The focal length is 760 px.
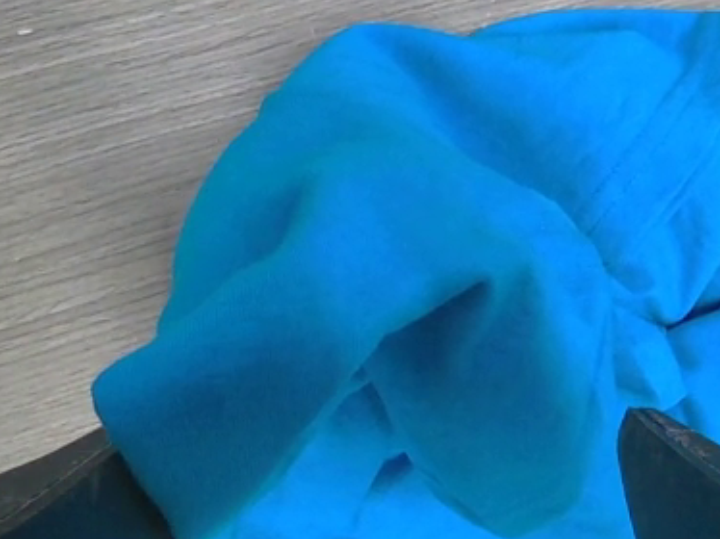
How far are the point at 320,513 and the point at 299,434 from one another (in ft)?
0.41

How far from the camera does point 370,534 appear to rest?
253 mm

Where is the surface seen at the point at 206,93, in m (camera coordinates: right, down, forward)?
(-0.050, -0.058, 0.259)

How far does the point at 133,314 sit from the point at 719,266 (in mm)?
198

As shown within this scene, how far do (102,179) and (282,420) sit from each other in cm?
16.2

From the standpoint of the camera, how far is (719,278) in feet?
0.83

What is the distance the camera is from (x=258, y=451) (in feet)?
0.40

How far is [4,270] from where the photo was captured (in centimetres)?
25.7

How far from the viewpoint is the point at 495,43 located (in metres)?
0.24

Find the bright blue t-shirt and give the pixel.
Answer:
[453, 258]

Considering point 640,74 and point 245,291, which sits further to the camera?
point 640,74

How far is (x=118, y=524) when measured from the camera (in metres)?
0.12

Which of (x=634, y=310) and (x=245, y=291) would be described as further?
(x=634, y=310)

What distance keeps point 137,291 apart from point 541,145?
0.462 ft

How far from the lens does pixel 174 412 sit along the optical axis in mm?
119

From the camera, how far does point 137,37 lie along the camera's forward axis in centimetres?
25.8

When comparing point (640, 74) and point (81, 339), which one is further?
point (81, 339)

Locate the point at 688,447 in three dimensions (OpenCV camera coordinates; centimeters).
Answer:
(5.1, 2.8, 11.2)
